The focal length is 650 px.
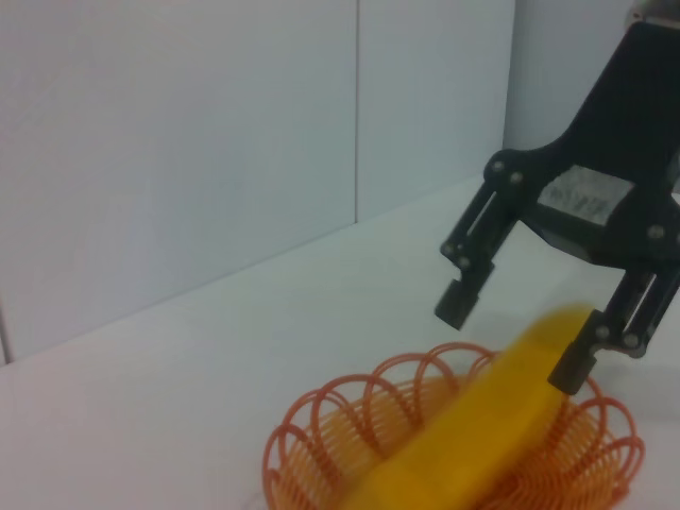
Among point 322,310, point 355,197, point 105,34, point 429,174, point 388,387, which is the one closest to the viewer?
point 388,387

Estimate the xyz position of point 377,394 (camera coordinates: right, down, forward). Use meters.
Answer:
(0.023, 0.070, 0.330)

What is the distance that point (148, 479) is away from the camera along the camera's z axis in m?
0.328

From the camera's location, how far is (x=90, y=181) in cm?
45.1

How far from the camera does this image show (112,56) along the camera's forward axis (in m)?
0.440

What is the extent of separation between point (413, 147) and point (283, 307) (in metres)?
0.331

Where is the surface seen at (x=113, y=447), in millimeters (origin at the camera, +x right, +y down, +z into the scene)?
(-118, 102, 352)

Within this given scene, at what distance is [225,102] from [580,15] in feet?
1.812

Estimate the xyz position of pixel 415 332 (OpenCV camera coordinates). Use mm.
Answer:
(60, 54, 469)

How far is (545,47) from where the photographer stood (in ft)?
2.905

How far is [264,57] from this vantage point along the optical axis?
54.5cm

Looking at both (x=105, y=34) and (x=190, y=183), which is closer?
(x=105, y=34)

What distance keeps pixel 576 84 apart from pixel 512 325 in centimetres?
52.5

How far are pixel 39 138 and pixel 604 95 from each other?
1.096 ft

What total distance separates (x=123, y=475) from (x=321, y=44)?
16.33 inches

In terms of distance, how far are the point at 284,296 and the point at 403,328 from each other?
4.29 inches

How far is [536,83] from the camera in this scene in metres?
0.906

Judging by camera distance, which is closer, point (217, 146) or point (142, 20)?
point (142, 20)

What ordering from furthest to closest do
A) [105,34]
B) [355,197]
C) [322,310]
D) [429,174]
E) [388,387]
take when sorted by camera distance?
[429,174] → [355,197] → [322,310] → [105,34] → [388,387]

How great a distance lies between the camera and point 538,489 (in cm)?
29.3

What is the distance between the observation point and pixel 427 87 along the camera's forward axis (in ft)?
2.463

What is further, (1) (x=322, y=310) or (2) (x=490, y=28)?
(2) (x=490, y=28)

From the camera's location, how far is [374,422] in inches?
12.70
